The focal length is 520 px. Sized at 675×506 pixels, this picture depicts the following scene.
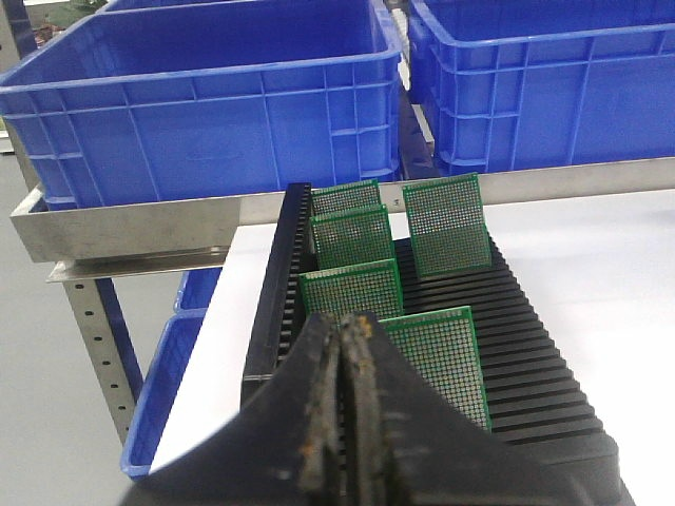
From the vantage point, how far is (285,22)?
77.6 cm

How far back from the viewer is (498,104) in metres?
0.55

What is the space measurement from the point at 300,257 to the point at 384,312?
64 mm

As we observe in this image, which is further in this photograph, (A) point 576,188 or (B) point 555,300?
(A) point 576,188

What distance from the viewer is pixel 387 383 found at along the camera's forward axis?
0.287ft

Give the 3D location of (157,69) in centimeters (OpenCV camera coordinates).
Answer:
(-28.0, -24.9, 80.7)

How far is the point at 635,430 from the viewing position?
0.30 m

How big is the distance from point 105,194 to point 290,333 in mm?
412

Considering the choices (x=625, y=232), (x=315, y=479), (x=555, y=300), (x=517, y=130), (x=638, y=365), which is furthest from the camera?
(x=517, y=130)

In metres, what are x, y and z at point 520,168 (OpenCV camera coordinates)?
(0.207, -0.070, 0.591)

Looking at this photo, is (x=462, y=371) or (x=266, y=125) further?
(x=266, y=125)

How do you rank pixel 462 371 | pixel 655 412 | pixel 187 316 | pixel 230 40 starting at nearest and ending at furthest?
1. pixel 462 371
2. pixel 655 412
3. pixel 230 40
4. pixel 187 316

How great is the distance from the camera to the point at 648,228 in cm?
51.1

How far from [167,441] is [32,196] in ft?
1.41

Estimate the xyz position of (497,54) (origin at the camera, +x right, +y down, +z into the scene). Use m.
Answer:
(0.157, -0.173, 0.513)

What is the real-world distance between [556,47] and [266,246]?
354mm

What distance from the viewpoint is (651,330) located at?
14.90 inches

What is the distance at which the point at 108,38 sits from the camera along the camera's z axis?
2.558ft

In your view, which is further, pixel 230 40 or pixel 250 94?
pixel 230 40

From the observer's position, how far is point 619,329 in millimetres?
383

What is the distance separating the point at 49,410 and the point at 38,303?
25.32 inches

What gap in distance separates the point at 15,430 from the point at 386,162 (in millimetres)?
1335

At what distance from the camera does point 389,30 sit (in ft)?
1.90
